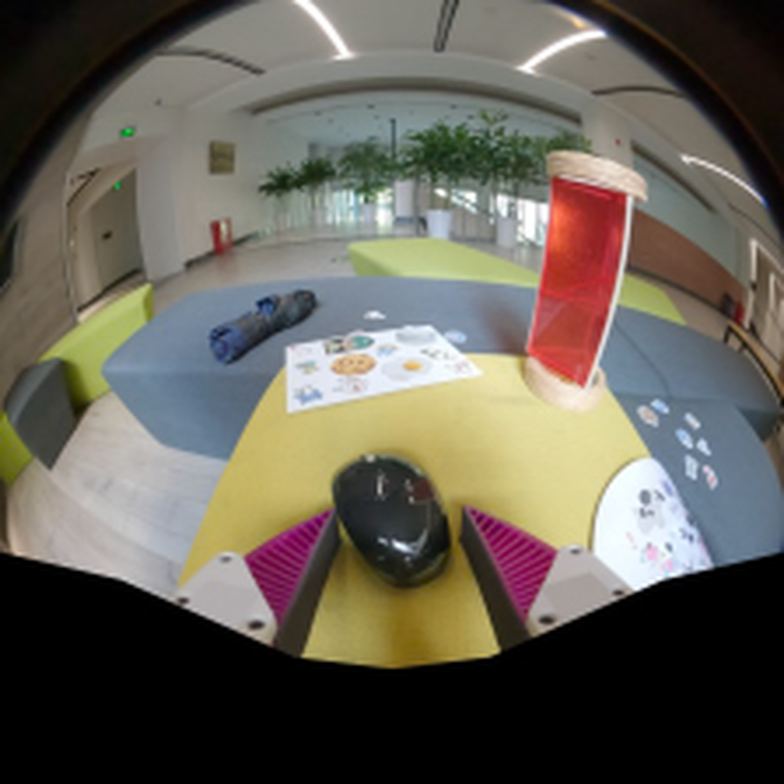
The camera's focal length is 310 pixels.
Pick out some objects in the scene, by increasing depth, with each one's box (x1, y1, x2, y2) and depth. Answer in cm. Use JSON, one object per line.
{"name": "red cylindrical lantern", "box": [525, 150, 648, 410], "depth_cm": 18.1}
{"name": "small sticker", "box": [637, 406, 658, 427], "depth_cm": 33.6}
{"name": "white sticker sheet", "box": [287, 326, 483, 413], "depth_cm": 35.2}
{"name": "folded blue umbrella", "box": [210, 290, 315, 364], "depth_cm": 51.8}
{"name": "lime green bench", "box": [350, 238, 686, 326], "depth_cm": 102.1}
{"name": "red fire extinguisher box", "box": [210, 217, 234, 256], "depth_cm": 402.5}
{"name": "green potted plant", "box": [340, 136, 392, 224], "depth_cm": 466.8}
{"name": "green potted plant", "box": [298, 158, 336, 224], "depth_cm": 475.1}
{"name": "green potted plant", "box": [259, 164, 298, 231], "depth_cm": 485.6}

